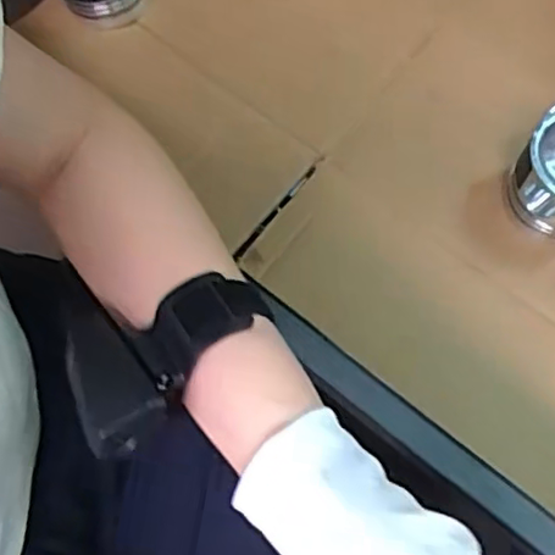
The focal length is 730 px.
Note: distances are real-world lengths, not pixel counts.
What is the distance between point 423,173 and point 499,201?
0.267 ft

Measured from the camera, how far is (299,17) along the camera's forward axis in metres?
0.835

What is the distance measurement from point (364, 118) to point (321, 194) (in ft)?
0.305

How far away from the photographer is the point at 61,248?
1.278ft

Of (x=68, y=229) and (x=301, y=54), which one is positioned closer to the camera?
(x=68, y=229)

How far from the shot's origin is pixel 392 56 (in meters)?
0.789

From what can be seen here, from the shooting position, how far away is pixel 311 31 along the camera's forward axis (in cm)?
82.0

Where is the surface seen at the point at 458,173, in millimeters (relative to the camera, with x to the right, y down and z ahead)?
(184, -106, 734)

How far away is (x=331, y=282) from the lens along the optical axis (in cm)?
75.2

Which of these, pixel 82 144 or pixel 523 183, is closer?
pixel 82 144

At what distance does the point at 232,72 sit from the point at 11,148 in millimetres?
454

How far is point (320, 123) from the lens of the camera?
76.4 cm

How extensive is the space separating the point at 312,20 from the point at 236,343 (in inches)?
23.73

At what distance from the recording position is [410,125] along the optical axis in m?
0.759

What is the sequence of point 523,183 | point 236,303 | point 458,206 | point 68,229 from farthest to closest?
1. point 458,206
2. point 523,183
3. point 68,229
4. point 236,303

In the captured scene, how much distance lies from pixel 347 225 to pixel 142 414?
470 millimetres

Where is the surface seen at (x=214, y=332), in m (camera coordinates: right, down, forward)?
(-0.028, 0.025, 0.334)

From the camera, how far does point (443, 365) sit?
720 millimetres

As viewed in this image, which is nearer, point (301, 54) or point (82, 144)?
point (82, 144)

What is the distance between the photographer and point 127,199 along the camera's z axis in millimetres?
373

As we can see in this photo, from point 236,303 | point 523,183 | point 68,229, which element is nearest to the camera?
point 236,303

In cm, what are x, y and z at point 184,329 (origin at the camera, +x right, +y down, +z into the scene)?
(-4.2, 2.4, 33.7)

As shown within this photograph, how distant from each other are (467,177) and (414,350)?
0.603ft
